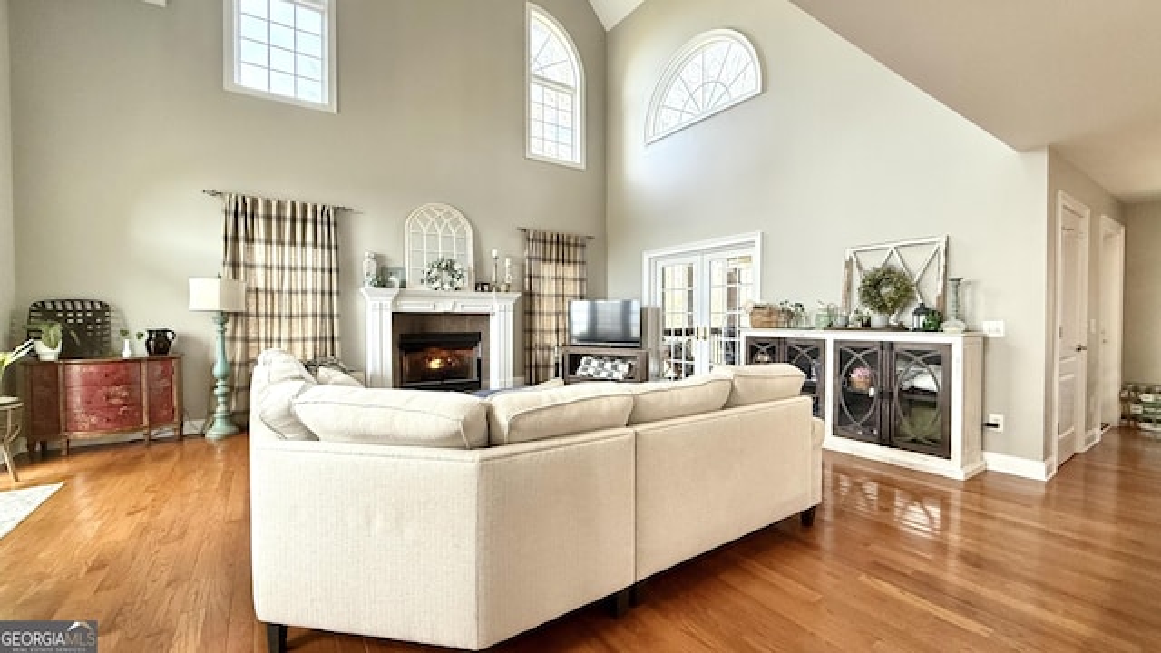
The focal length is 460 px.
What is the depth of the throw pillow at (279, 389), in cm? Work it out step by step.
Opposite edges: (283, 350), (283, 439)
Real size ~ 30.4 cm
Size in pixels = 439 - 350 = 89 px
Distance from the camera = focal length * real size / size in pixels = 460 * 30.4 / 89 = 157.1 cm
